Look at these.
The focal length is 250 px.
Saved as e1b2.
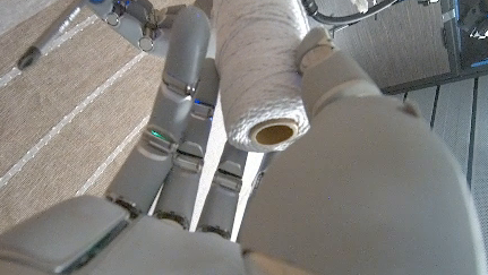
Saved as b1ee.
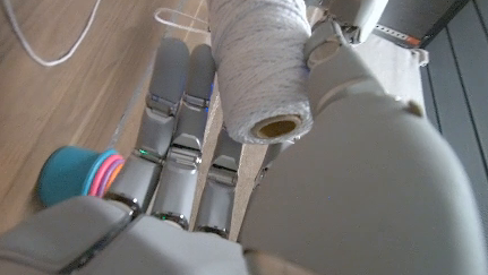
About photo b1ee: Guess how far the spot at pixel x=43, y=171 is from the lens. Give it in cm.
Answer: ~20.2 centimeters
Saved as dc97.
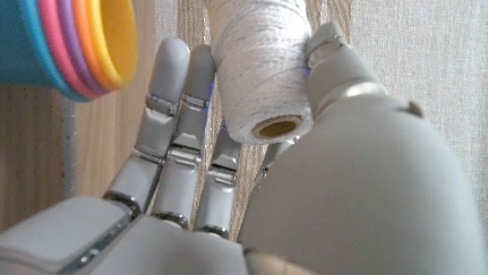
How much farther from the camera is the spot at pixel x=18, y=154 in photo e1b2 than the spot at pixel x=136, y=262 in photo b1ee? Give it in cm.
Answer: 36.7 centimeters
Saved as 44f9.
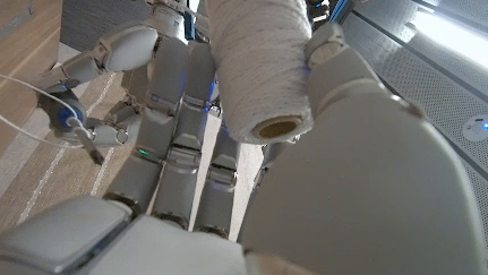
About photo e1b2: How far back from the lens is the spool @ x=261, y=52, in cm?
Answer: ~11.9 centimeters
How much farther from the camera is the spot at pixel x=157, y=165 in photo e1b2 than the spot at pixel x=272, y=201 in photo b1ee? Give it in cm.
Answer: 3.3 centimeters
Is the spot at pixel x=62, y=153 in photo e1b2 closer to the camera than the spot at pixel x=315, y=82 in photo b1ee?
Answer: no
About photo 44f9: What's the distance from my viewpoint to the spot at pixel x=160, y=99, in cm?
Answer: ~10.8 centimeters
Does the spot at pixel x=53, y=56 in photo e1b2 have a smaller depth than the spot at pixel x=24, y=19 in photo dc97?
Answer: no
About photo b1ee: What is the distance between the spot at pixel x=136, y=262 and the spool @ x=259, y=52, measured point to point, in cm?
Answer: ~9.2 centimeters
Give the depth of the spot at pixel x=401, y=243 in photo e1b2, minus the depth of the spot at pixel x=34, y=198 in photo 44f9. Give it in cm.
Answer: -46.1 centimeters
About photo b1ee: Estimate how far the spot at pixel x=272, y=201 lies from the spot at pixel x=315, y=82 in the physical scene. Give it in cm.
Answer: ~5.1 centimeters
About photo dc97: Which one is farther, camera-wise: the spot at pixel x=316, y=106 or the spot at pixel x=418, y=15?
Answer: the spot at pixel x=418, y=15
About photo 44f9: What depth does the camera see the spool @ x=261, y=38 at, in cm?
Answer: ~11.8 centimeters
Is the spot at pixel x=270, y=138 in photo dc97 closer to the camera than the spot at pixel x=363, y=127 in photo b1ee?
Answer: no
